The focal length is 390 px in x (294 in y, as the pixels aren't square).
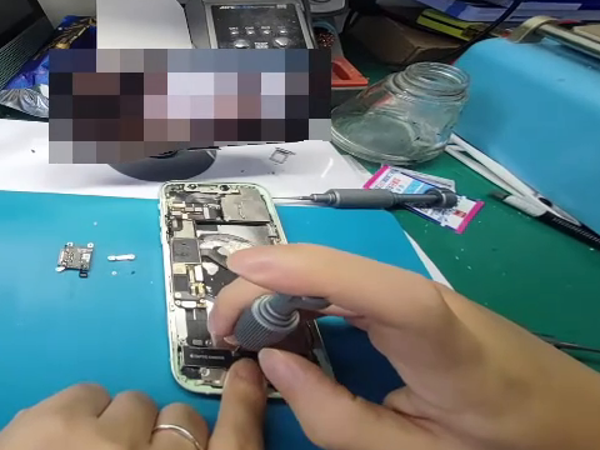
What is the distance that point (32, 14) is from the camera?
25.9cm

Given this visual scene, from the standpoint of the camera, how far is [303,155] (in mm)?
336

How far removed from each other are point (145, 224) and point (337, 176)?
5.93 inches

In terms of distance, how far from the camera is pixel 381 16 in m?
0.444

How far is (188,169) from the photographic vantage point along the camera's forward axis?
286mm

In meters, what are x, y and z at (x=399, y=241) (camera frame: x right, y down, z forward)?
(0.053, 0.009, 0.302)

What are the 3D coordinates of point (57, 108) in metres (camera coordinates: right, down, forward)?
(-0.112, -0.073, 0.169)

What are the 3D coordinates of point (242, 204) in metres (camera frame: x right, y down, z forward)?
(-0.031, -0.015, 0.273)

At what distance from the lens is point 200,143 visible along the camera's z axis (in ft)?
0.891

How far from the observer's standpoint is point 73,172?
24.5 centimetres

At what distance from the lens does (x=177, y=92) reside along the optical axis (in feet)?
0.822

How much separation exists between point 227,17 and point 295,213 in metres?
0.192

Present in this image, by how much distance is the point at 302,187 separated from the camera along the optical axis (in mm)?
304

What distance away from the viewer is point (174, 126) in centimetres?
25.7
